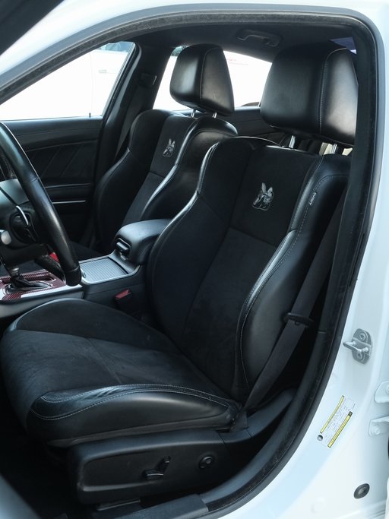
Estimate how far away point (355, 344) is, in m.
1.062
